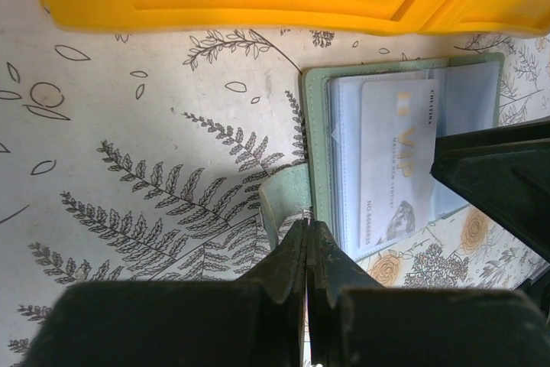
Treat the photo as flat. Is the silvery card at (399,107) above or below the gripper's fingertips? Above
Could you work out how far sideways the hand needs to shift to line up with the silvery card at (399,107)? Right: 0.046 m
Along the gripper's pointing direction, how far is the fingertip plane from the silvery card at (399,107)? Around 0.058 m
